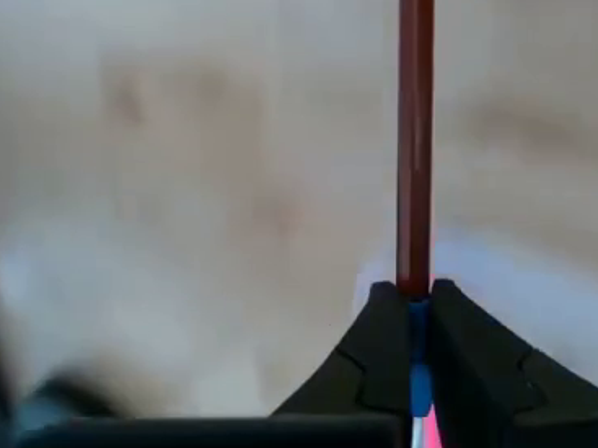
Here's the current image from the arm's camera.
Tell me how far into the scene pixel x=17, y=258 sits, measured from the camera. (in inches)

16.2 inches.

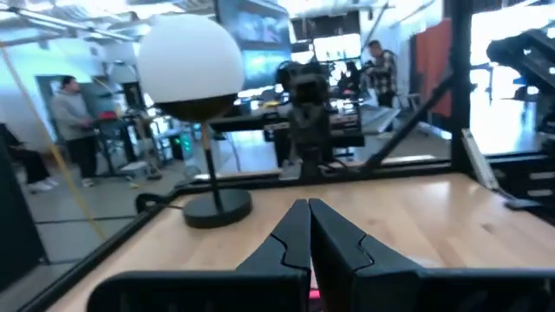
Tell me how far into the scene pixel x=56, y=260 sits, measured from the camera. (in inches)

84.5 inches.

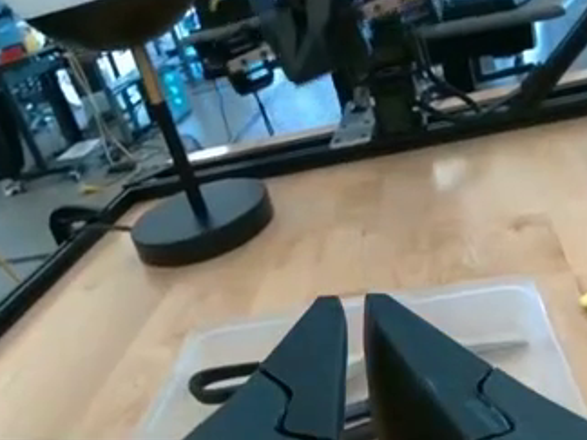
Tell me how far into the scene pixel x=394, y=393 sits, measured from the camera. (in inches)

3.3 inches.

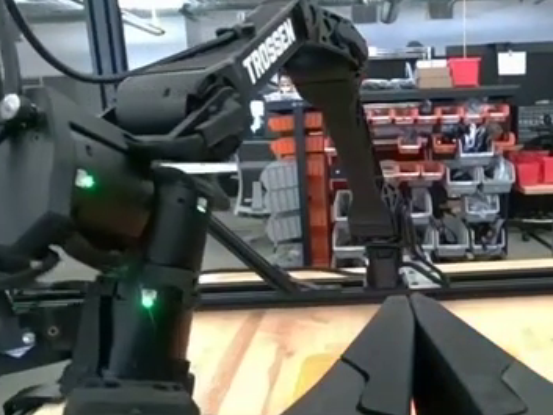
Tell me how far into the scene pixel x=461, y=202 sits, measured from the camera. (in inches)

87.2 inches.

